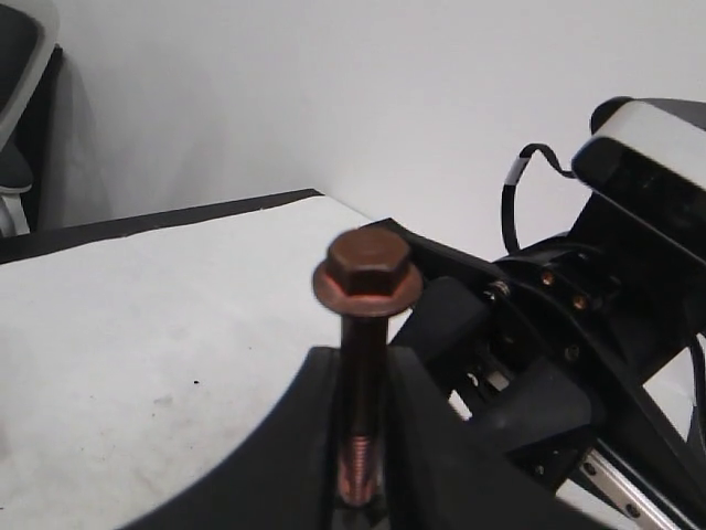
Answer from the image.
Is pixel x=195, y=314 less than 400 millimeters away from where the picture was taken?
no
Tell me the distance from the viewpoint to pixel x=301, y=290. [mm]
626 millimeters
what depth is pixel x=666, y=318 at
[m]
0.199 meters
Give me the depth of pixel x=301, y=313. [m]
0.585 meters
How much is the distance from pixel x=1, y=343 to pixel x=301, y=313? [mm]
269 millimeters
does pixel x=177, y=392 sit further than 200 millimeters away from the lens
yes
